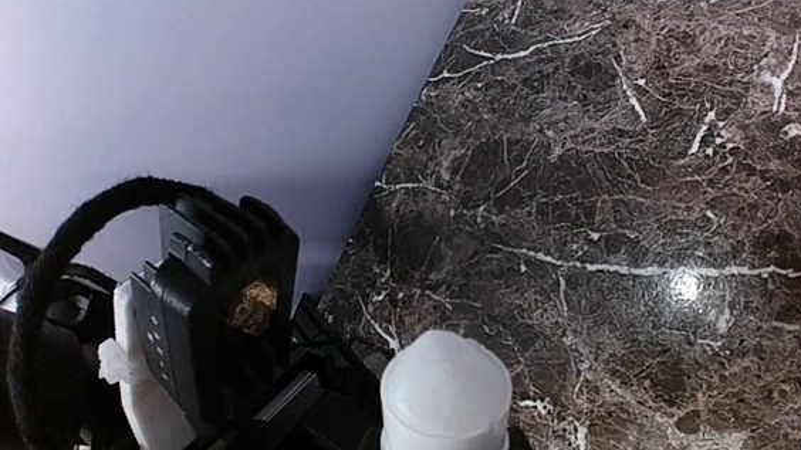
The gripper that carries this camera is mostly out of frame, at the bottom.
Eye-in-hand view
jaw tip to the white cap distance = 3.4 centimeters.
